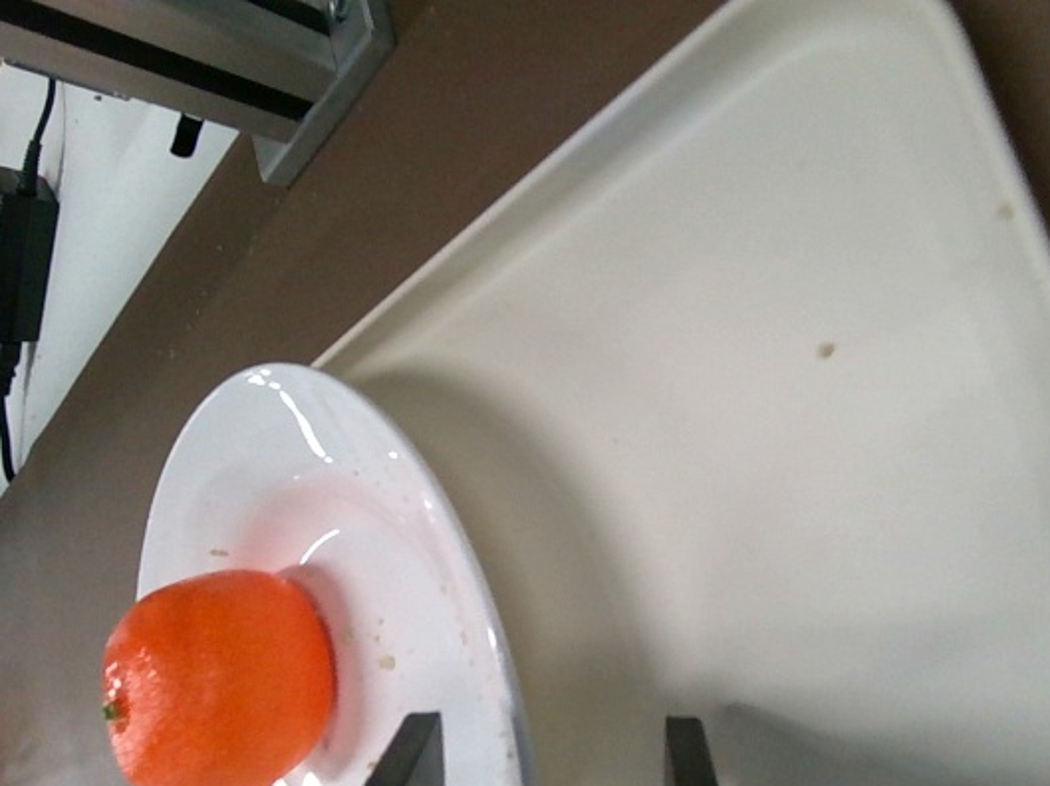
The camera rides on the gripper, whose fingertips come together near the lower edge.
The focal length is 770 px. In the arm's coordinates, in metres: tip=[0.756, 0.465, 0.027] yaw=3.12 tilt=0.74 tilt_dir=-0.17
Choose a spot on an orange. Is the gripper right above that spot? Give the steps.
Orange: at (219, 679)
Going straight down, the gripper lands at: (555, 759)
Gap right in the picture ≈ -0.110 m
Gap up in the picture ≈ 0.003 m
Picture right, in the arm's axes = (cos(yaw), sin(yaw)) = (cos(3.12), sin(3.12)) = (-1.000, 0.022)
Picture up, in the arm's axes = (-sin(yaw), cos(yaw)) = (-0.022, -1.000)
Move = gap right × picture right + gap up × picture up = -0.110 × (-1.000, 0.022) + 0.003 × (-0.022, -1.000) = (0.110, -0.005) m
Target = tip + move = (0.756, 0.465) + (0.110, -0.005) = (0.866, 0.460) m
Distance to move = √(0.110² + (-0.005)²) = 0.110 m
Lined up (within 0.02 m)? 0.110 ≥ 0.02, so no
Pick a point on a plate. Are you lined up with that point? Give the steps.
Plate: at (290, 477)
Going straight down, the gripper lands at: (555, 759)
Gap right in the picture ≈ -0.117 m
Gap up in the picture ≈ 0.059 m
Picture right, in the arm's axes = (cos(yaw), sin(yaw)) = (cos(3.12), sin(3.12)) = (-1.000, 0.022)
Picture up, in the arm's axes = (-sin(yaw), cos(yaw)) = (-0.022, -1.000)
Move = gap right × picture right + gap up × picture up = -0.117 × (-1.000, 0.022) + 0.059 × (-0.022, -1.000) = (0.116, -0.062) m
Target = tip + move = (0.756, 0.465) + (0.116, -0.062) = (0.872, 0.403) m
Distance to move = √(0.116² + (-0.062)²) = 0.132 m
Lined up (within 0.02 m)? 0.132 ≥ 0.02, so no
